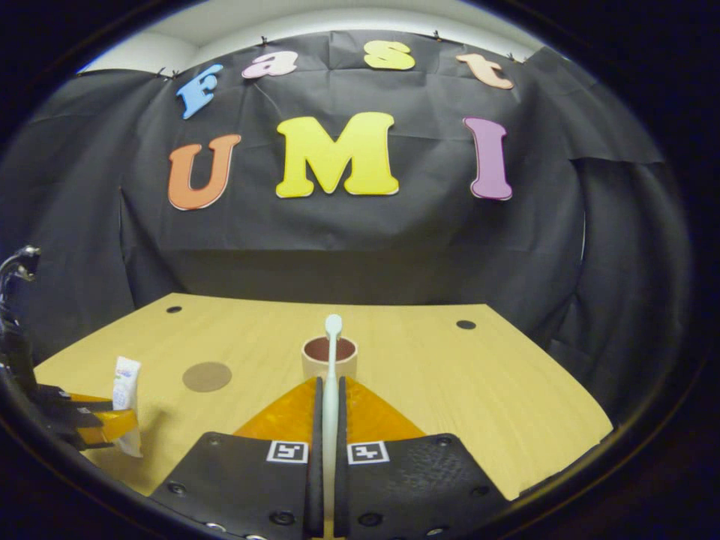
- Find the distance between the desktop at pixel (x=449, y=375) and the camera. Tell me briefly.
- The depth of the desktop at pixel (x=449, y=375) is 35.7 centimeters.
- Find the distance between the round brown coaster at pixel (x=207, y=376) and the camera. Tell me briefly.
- The depth of the round brown coaster at pixel (x=207, y=376) is 30.9 centimeters.
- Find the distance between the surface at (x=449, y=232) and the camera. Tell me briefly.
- The depth of the surface at (x=449, y=232) is 62.4 centimeters.
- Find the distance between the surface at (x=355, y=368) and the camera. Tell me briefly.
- The depth of the surface at (x=355, y=368) is 29.2 centimeters.
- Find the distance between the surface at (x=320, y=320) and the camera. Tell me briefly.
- The depth of the surface at (x=320, y=320) is 57.5 centimeters.
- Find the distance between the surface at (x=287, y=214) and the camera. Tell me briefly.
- The depth of the surface at (x=287, y=214) is 64.3 centimeters.
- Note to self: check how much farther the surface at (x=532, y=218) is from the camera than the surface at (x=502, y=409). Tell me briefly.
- Relative to the surface at (x=502, y=409), the surface at (x=532, y=218) is further back by 33.1 centimeters.
